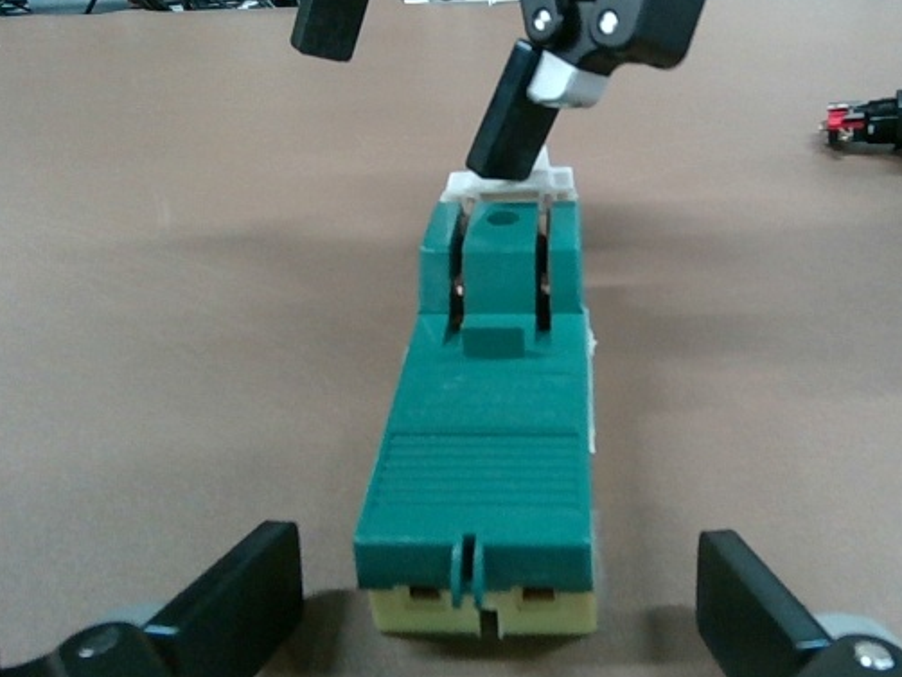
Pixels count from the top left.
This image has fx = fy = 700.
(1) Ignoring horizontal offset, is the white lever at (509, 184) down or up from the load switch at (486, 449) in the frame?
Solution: up
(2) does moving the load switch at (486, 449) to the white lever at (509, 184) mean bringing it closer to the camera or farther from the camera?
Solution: farther
